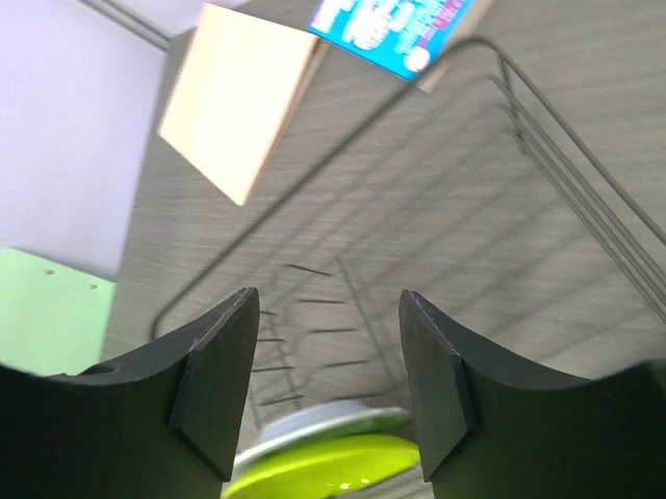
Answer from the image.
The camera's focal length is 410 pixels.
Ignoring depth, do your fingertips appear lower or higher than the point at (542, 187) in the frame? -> lower
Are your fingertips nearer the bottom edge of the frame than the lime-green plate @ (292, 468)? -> no
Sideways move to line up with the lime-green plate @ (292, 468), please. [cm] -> left by 2.2 cm
